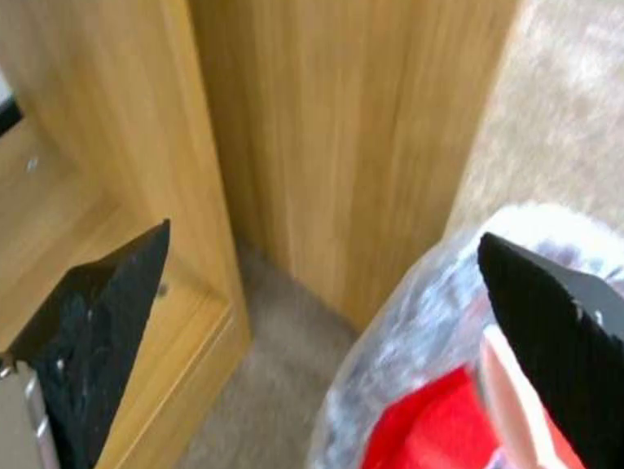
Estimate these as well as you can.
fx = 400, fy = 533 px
From the camera, the point at 343,210 is more distant than the point at 420,185 by 7.0 cm.
From the camera, the point at 562,178 is more distant than the point at 304,142 by 28.6 cm.
From the camera, the point at 388,174 is more distant than the point at 380,24 by 6.0 cm.
In this image, the depth of the point at 437,188 is roughly 31.8 cm.
The direct distance between the point at 343,210 and the point at 437,188 works out to 10.2 cm.
The real-world distance between the point at 304,142 and the point at 420,185 is approximately 11.7 cm.
